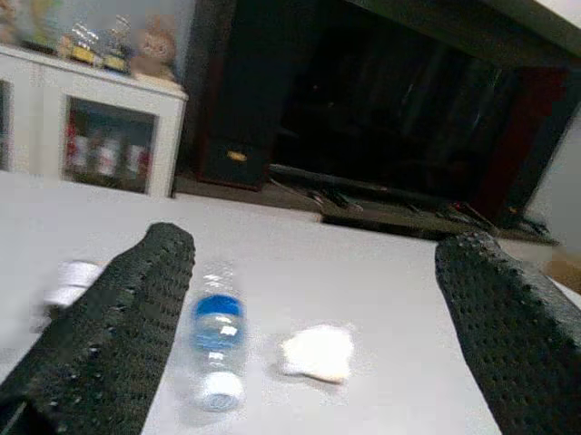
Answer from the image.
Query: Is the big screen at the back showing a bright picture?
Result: No, it's dark.
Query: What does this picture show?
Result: A gripper with two dark textured fingers is over a white table that holds a clear plastic bottle and a crumpled white item, with a large dark screen behind.
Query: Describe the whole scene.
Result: A white table fills the foreground, with a clear bottle lying on it, a crumpled white item beside it and a blurry pale object at the left, all framed by two black textured gripper fingers. Behind the table are a large dark screen with tall dark speakers on either side and a white cabinet with a plush toy and trophies on top.
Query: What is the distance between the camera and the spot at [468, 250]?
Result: 0.088 metres
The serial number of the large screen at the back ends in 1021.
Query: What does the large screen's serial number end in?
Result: 1021
